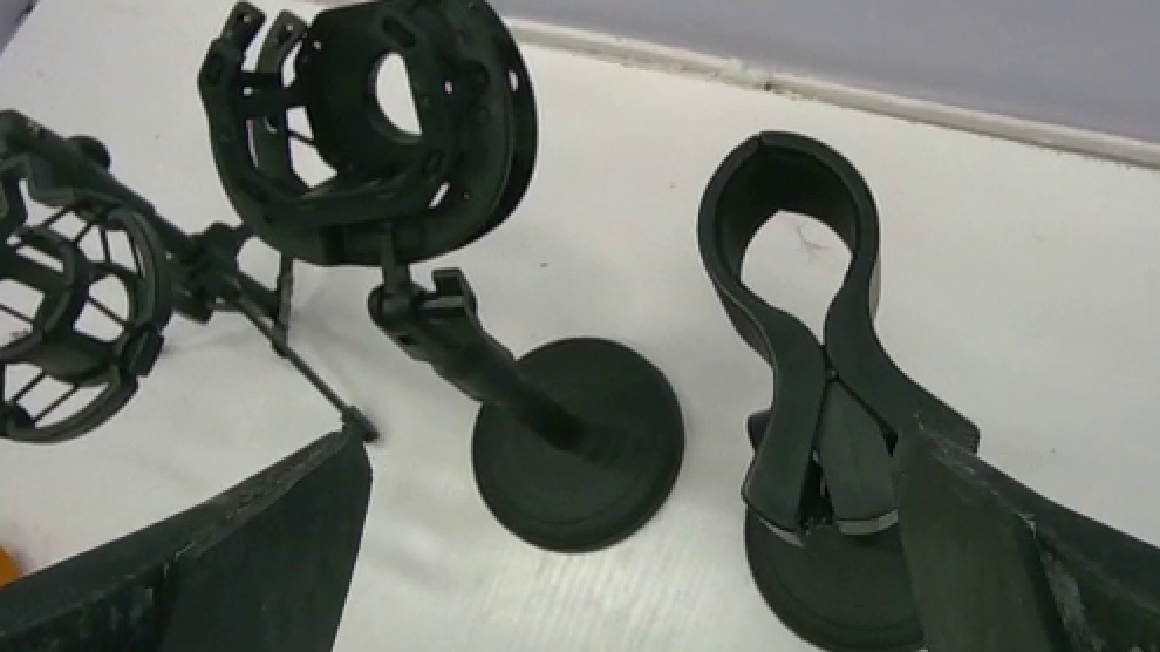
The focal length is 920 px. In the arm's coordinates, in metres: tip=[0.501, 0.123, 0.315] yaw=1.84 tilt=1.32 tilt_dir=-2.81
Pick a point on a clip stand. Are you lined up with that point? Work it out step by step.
Clip stand: at (580, 437)
Going straight down, the gripper lands at: (803, 649)
Error right in the image ≈ -0.101 m
Error up in the image ≈ 0.100 m
Image right, in the arm's axes = (cos(yaw), sin(yaw)) = (cos(1.84), sin(1.84)) = (-0.266, 0.964)
Image up, in the arm's axes = (-sin(yaw), cos(yaw)) = (-0.964, -0.266)
Move = error right * image right + error up * image up = -0.101 * (-0.266, 0.964) + 0.100 * (-0.964, -0.266) = (-0.070, -0.124) m
Target = tip + move = (0.501, 0.123) + (-0.070, -0.124) = (0.431, -0.001) m
Distance to move = sqrt((-0.070)^2 + (-0.124)^2) = 0.142 m
Lined up (within 0.02 m)? 0.142 >= 0.02, so no
